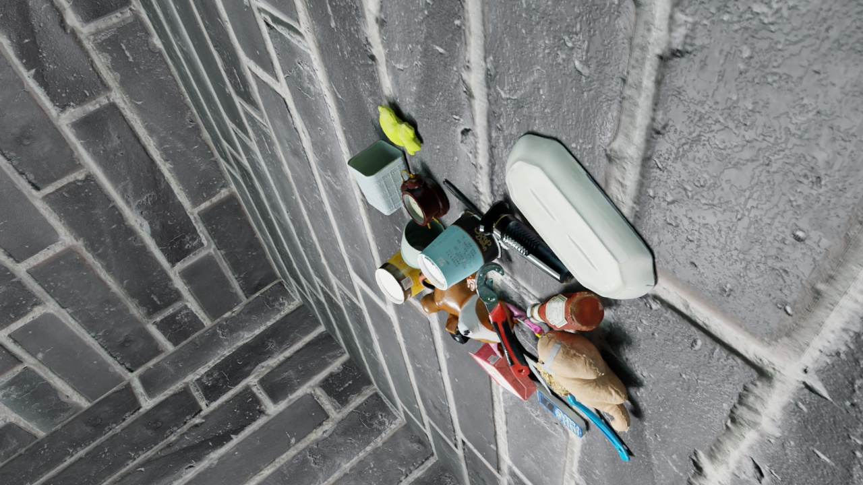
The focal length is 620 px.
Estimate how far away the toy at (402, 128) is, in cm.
110.8
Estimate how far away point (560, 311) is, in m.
0.952
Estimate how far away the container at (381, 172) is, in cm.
122.9
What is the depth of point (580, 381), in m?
0.968
